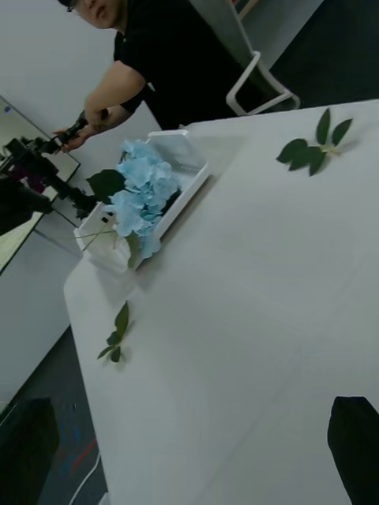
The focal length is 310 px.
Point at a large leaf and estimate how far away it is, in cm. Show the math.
Location: (103, 185)
Edges: (95, 195), (118, 172)
Span in pixels = √((118 - 95)² + (195 - 172)²) = 33 px
Actual span ≈ 7.4 cm
Depth = focal length × actual span / span in pixels = 310 × 7.4 / 33 = 69.5 cm
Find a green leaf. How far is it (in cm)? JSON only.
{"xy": [343, 129], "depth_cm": 50.0}
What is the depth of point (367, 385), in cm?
29.1
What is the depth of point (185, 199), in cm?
71.6
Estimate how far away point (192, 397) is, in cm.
42.8
